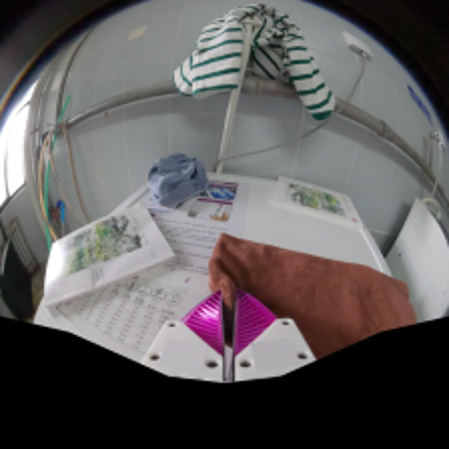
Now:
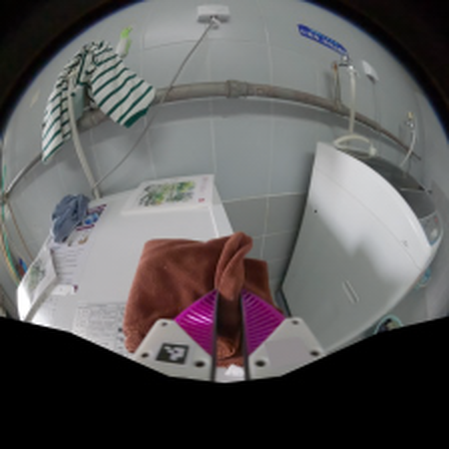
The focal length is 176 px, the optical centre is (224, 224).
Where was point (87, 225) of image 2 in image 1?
[217, 199]
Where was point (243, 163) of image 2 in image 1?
[365, 194]
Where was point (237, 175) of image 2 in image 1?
[358, 203]
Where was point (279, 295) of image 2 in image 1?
hidden
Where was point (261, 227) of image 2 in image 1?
hidden
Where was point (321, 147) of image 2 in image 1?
[418, 203]
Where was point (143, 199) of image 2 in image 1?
[295, 196]
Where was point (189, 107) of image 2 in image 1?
[344, 125]
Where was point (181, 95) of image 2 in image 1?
[353, 115]
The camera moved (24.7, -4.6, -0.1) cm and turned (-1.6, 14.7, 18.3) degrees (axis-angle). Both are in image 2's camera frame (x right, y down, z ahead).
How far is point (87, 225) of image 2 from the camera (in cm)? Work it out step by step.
Same point in image 1: (217, 199)
Lens distortion: too large to triangulate
Estimated depth ≈ 36.6 cm
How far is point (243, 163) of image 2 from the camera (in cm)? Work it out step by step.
Same point in image 1: (365, 194)
Lens distortion: too large to triangulate
Estimated depth ≈ 56.2 cm
